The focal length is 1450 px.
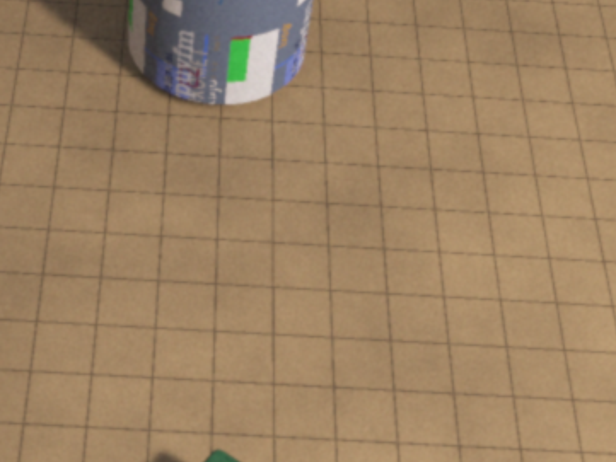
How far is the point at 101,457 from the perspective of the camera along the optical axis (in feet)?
1.696

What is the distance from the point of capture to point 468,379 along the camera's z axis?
557 mm

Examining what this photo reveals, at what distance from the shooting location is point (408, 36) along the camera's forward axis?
0.676 meters

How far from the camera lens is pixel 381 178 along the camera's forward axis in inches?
24.31
